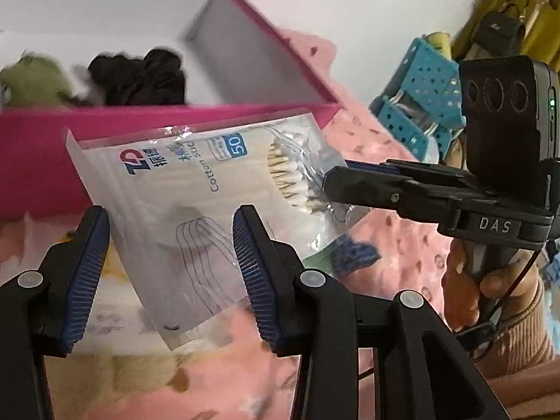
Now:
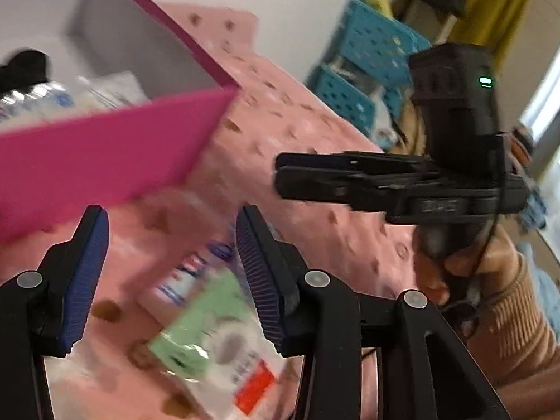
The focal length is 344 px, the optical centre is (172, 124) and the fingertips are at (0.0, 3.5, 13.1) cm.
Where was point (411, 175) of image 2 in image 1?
[467, 191]
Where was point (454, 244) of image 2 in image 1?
[489, 264]
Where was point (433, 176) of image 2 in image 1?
[489, 195]
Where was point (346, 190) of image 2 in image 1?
[399, 197]
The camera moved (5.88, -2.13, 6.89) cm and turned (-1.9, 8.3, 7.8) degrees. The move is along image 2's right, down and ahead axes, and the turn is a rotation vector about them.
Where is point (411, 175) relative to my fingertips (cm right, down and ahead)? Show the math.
In image 1: (467, 191)
Lens distortion: too large to triangulate
Depth ≈ 16.8 cm
Right of the camera ≈ 14.3 cm
Down from the camera ≈ 3.1 cm
From the fingertips = (right, down, depth) − fingertips = (14.3, 3.1, 16.8) − (0.0, 3.5, 13.1) = (14.3, -0.4, 3.7) cm
Between the fingers? no
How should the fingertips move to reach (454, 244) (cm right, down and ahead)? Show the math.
In image 1: (489, 264)
Lens distortion: too large to triangulate
Depth ≈ 16.3 cm
Right of the camera ≈ 19.1 cm
Down from the camera ≈ 8.1 cm
From the fingertips = (right, down, depth) − fingertips = (19.1, 8.1, 16.3) − (0.0, 3.5, 13.1) = (19.1, 4.6, 3.2) cm
Between the fingers? no
